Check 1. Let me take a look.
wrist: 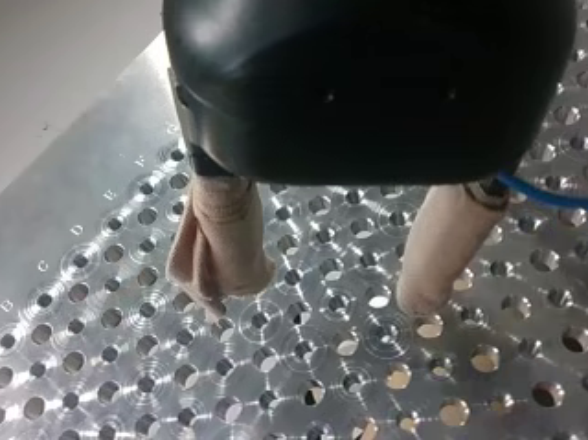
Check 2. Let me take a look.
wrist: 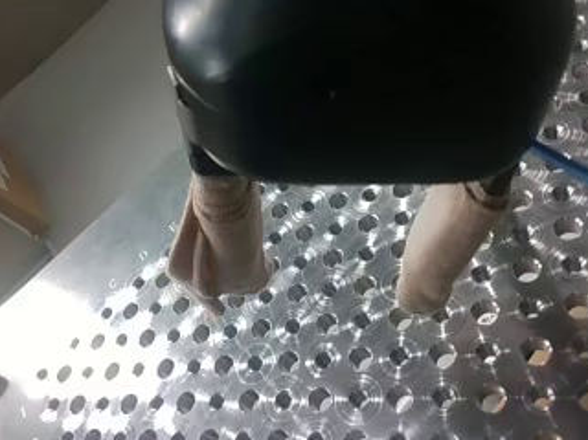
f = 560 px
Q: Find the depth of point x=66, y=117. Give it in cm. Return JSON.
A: {"result_cm": 183.6}
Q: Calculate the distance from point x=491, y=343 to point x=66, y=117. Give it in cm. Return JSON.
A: {"result_cm": 187.6}
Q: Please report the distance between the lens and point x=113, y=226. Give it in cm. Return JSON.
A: {"result_cm": 29.7}
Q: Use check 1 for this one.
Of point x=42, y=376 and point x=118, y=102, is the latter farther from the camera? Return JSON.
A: {"result": true}
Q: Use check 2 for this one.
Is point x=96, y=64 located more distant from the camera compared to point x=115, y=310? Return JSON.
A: {"result": true}
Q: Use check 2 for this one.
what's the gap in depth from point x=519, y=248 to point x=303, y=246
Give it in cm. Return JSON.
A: {"result_cm": 4.3}
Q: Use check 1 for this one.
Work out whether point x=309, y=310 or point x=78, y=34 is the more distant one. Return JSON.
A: {"result": "point x=78, y=34"}
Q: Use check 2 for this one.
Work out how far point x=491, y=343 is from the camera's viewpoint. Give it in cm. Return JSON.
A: {"result_cm": 17.6}
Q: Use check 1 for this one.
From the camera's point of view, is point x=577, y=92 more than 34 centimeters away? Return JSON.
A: {"result": false}
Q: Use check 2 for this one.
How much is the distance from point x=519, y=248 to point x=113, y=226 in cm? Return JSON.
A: {"result_cm": 20.3}
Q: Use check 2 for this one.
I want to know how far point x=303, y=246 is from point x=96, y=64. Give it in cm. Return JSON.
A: {"result_cm": 193.6}
